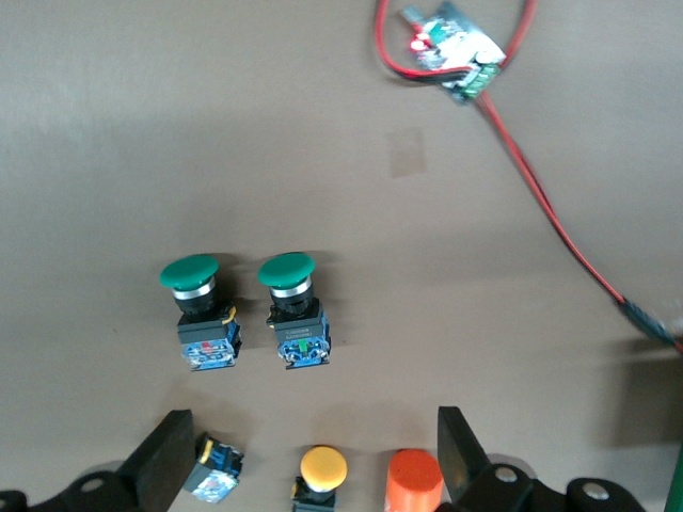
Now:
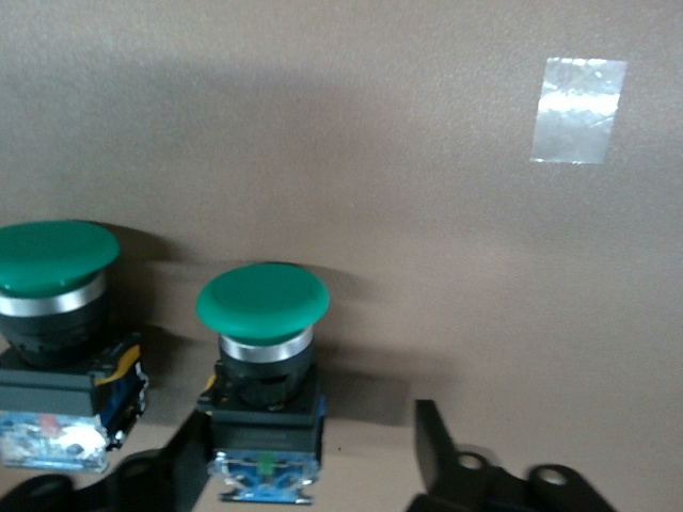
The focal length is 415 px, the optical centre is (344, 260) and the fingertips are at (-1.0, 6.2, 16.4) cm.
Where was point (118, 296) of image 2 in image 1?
[220, 286]
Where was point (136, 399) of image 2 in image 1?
[238, 335]
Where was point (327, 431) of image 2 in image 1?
[333, 334]
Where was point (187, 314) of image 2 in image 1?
[252, 287]
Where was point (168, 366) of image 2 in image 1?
[249, 316]
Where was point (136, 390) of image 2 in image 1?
[237, 330]
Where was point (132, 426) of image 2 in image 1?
[239, 349]
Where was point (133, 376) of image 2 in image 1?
[234, 323]
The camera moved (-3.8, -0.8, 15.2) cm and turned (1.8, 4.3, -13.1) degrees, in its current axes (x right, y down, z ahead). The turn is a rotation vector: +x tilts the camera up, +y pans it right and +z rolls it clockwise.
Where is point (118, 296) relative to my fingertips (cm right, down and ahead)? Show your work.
In image 1: (220, 286)
Lens distortion: small
With the camera's turn undone = (220, 286) rotated by (-1.8, -4.3, 13.1) degrees = (181, 267)
Shift in x = 181 − 118 = 63 px
Pixels from centre = 181 − 344 = -163 px
Depth = (focal length × move right − pixels from centre × move ahead) ÷ shift = (415 × (-3.8) − (-163) × 15.2) ÷ 63 = (-1577 − (-2477.6)) ÷ 63 = 900.6 ÷ 63 = 14.3 cm
Right of the camera = (x − centre x) × depth ÷ focal length = (118 − 344) × 14.3 ÷ 415 = -7.8 cm
Down from the camera = (y − centre y) × depth ÷ focal length = (296 − 260) × 14.3 ÷ 415 = 1.2 cm
Offset = (right, down, depth) − fingertips = (-7.8, 1.2, 14.3) − (-1.0, 6.2, 16.4) = (-6.8, -5.0, -2.1) cm
Would closing now pinch that exact spot? no
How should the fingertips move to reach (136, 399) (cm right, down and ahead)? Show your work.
In image 1: (238, 335)
Lens distortion: small
With the camera's turn undone = (238, 335) rotated by (-1.8, -4.3, 13.1) degrees = (187, 320)
Shift in y = 320 − 399 = -79 px
Pixels from centre = 320 − 260 = 60 px
Depth = (focal length × move down − pixels from centre × move ahead) ÷ shift = (415 × (-0.8) − 60 × 15.2) ÷ (-79) = (-332 − 912) ÷ (-79) = -1244 ÷ (-79) = 15.7 cm
Right of the camera = (x − centre x) × depth ÷ focal length = (136 − 344) × 15.7 ÷ 415 = -7.9 cm
Down from the camera = (y − centre y) × depth ÷ focal length = (399 − 260) × 15.7 ÷ 415 = 5.3 cm
Offset = (right, down, depth) − fingertips = (-7.9, 5.3, 15.7) − (-1.0, 6.2, 16.4) = (-6.9, -0.9, -0.7) cm
Would closing now pinch that exact spot? no
